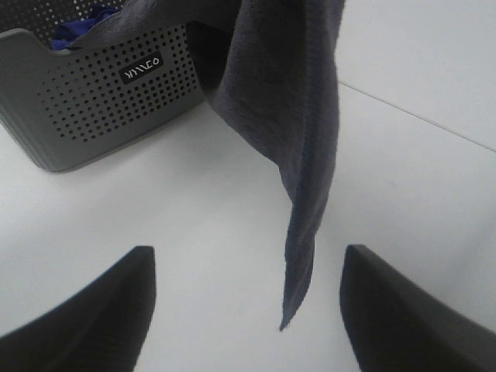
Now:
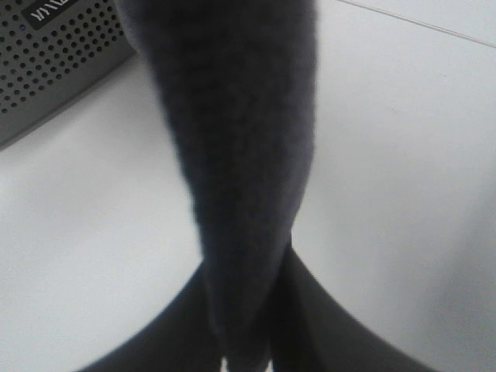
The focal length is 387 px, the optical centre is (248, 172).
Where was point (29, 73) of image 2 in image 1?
[111, 115]
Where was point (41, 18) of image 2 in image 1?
[130, 76]
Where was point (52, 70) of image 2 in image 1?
[128, 114]
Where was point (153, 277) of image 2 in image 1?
[185, 285]
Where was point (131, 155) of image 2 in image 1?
[176, 188]
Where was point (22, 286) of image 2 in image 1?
[78, 279]
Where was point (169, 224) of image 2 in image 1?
[202, 245]
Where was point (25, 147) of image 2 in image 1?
[92, 171]
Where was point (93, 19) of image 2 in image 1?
[166, 81]
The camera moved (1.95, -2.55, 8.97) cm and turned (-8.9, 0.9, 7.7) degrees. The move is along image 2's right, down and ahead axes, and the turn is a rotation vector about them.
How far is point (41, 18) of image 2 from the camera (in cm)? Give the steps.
Match in image 1: (130, 76)
Lens distortion: small
Without the rotation = (130, 76) rotated by (8.9, -0.9, -7.7) degrees = (101, 27)
Parallax in x = 101 - 41 = 60 px
Pixels from centre = 101 - 248 = -147 px
Depth = (focal length * move right - pixels from centre * move ahead) / parallax = (387 * 1.95 - (-147) * 8.97) / 60 = (754.65 - (-1318.59)) / 60 = 2073.24 / 60 = 34.6 cm
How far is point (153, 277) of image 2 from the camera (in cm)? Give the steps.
Match in image 1: (185, 285)
Lens distortion: small
Without the rotation = (185, 285) rotated by (8.9, -0.9, -7.7) degrees = (192, 230)
Parallax in y = 230 - 277 = -47 px
Pixels from centre = 230 - 172 = 58 px
Depth = (focal length * move down - pixels from centre * move ahead) / parallax = (387 * (-2.55) - 58 * 8.97) / (-47) = (-986.85 - 520.26) / (-47) = -1507.11 / (-47) = 32.1 cm
